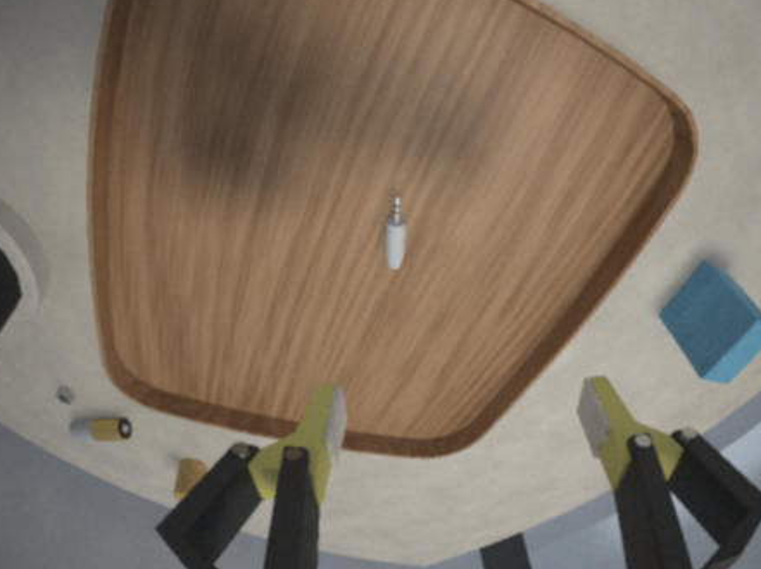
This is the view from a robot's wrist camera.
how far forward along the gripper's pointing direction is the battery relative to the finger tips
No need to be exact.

0.09 metres

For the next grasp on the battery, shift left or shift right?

left

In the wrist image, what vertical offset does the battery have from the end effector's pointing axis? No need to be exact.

down 0.15 metres

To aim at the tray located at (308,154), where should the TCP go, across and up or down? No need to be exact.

left 0.07 metres; up 0.06 metres

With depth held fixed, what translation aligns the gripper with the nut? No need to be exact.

left 0.31 metres; down 0.12 metres

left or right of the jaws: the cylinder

left

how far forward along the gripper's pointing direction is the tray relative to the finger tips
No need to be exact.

0.09 metres

